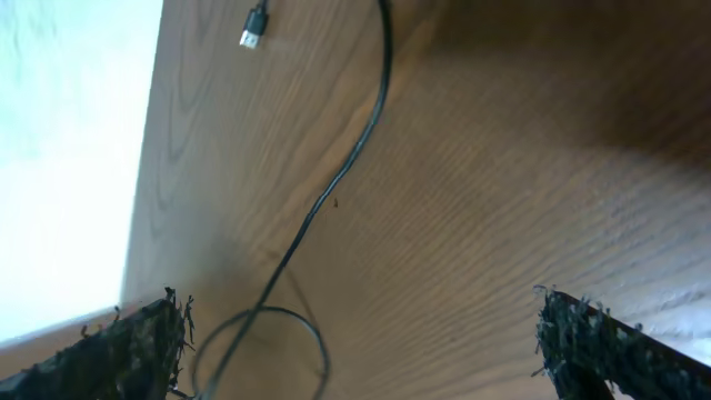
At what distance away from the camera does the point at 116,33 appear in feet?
1.419

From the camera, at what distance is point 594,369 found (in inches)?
2.94

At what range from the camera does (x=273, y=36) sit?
0.289m

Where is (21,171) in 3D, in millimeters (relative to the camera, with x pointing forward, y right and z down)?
(509, -472, -38)

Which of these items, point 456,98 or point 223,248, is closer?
point 456,98

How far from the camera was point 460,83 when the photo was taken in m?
0.187

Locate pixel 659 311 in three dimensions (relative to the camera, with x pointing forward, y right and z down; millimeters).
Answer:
(145, 124, 46)

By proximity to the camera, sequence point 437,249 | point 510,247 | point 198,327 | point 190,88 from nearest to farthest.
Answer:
point 510,247, point 437,249, point 190,88, point 198,327

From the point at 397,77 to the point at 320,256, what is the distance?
0.506 feet

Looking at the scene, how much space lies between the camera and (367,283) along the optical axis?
26.3 centimetres

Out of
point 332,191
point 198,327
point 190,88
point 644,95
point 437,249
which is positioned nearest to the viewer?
point 644,95

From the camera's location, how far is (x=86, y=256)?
0.731 m

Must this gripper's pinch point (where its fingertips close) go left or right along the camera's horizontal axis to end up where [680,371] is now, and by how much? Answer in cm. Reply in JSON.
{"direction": "right", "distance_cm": 5.4}

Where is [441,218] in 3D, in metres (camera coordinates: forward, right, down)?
(0.209, 0.052, 0.012)

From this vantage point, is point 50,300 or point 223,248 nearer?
point 223,248

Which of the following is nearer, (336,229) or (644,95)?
(644,95)

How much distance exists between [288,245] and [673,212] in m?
0.266

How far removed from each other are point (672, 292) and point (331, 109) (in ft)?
0.684

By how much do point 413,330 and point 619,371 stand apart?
0.180 m

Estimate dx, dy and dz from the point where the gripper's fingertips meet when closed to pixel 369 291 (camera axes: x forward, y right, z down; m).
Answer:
(0.168, 0.013, 0.033)

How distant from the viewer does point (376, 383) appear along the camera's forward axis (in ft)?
0.905

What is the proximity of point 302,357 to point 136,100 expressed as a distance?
0.431 metres

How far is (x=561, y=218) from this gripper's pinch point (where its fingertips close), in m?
0.121

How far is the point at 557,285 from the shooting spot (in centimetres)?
17.0

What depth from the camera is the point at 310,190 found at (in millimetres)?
291

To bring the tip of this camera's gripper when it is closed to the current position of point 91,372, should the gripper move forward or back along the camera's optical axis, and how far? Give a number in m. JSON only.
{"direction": "back", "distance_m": 0.031}
